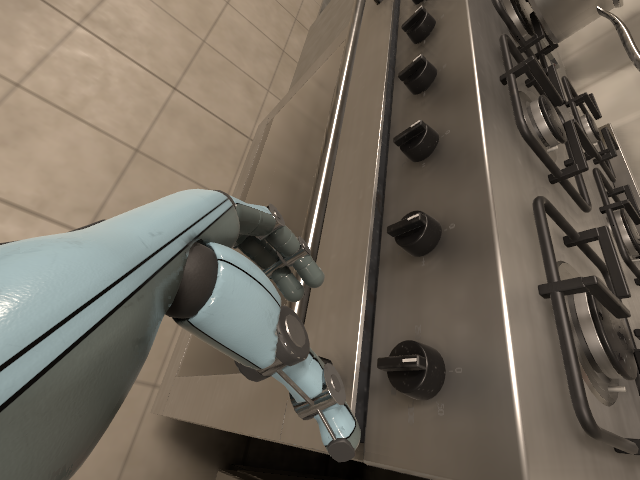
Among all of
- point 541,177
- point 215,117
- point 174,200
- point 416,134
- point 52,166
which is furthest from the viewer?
point 215,117

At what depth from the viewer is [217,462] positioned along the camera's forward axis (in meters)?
0.88

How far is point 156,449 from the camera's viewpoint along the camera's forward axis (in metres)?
0.81

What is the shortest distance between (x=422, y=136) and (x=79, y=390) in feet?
1.23

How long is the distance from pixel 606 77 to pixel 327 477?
59.43 inches

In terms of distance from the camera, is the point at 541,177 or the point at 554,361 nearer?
the point at 554,361

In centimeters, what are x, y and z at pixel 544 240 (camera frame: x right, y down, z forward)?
(20.2, 0.0, 30.1)

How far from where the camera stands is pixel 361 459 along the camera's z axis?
1.019ft

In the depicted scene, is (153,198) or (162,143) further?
(162,143)

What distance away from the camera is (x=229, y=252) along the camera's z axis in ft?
0.37

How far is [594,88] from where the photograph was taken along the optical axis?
1065mm

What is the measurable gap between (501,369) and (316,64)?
890 millimetres

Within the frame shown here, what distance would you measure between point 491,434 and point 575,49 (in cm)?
148.9

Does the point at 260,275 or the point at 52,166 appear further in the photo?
the point at 52,166

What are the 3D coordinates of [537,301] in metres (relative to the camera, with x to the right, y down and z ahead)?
(0.181, 0.051, 0.279)

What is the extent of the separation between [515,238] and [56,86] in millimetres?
1168

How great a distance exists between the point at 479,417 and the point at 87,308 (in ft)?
0.79

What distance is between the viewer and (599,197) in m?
0.66

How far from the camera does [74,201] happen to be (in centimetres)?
86.1

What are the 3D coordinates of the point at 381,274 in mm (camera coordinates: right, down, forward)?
(65, 37, 356)

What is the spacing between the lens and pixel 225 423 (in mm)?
443

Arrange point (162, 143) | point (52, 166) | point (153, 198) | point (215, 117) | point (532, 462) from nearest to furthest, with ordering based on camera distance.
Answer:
point (532, 462), point (52, 166), point (153, 198), point (162, 143), point (215, 117)

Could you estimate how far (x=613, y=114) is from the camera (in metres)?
0.98
